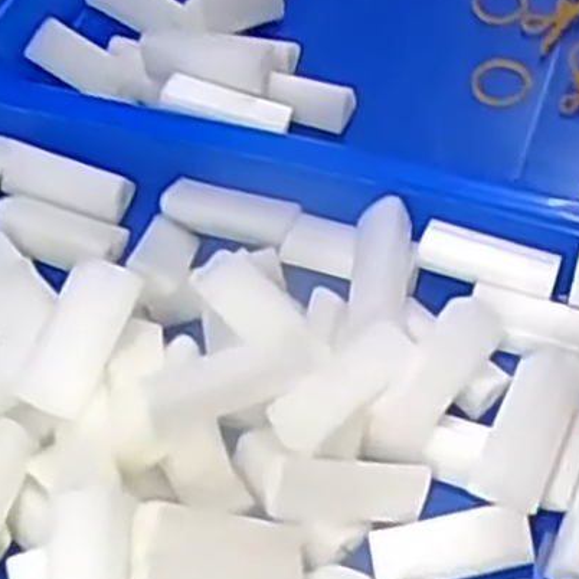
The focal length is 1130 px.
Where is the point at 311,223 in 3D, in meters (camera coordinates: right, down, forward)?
(0.008, -0.023, 0.389)

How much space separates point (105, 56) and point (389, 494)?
7.83 inches

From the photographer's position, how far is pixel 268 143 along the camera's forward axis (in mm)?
386

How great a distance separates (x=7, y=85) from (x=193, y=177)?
77 mm

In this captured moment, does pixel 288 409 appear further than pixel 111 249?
No

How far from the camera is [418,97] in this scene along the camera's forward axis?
1.388ft

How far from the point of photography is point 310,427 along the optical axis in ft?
1.084

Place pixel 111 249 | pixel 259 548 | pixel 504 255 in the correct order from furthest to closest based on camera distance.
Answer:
1. pixel 111 249
2. pixel 504 255
3. pixel 259 548

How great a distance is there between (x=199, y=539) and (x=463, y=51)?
0.219 meters

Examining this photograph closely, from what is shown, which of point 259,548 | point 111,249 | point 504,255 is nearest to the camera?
point 259,548

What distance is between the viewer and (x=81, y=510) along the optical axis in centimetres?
31.5

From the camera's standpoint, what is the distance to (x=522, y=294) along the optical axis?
0.357 m

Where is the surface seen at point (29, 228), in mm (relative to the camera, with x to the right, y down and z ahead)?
(-88, -22, 400)

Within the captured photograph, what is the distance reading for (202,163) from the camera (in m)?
0.396

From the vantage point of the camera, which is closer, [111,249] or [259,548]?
[259,548]

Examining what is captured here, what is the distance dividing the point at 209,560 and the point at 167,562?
0.012 metres

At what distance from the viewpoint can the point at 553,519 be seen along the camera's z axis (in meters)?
0.329

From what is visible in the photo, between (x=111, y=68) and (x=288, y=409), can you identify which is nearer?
(x=288, y=409)

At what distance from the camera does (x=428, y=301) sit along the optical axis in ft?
1.229

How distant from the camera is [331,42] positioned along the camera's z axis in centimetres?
43.8

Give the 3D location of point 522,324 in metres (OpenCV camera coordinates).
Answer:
(0.074, 0.011, 0.356)

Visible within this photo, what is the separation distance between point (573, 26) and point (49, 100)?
0.201 metres

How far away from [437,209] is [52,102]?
0.144 metres
